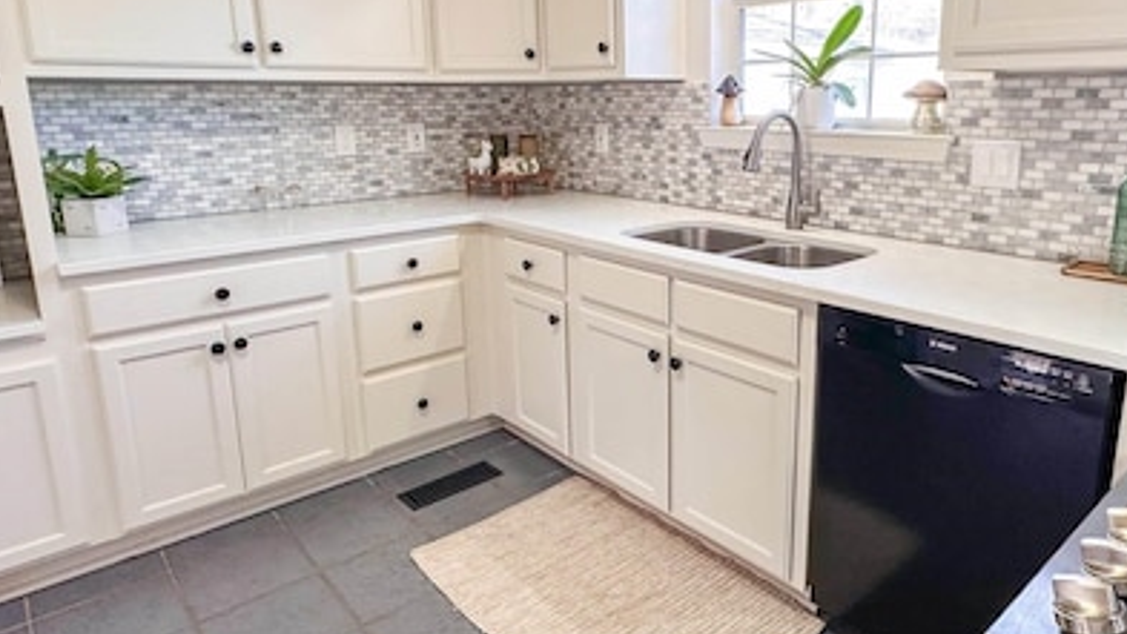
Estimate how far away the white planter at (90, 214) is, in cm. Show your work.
Endpoints: (61, 218), (129, 215)
Physical size ≈ 20.7 cm
Size in pixels = sqrt((129 - 61)^2 + (218 - 215)^2) = 68 px
Focal length ≈ 760 px
Depth = focal length * physical size / size in pixels = 760 * 20.7 / 68 = 231.4 cm
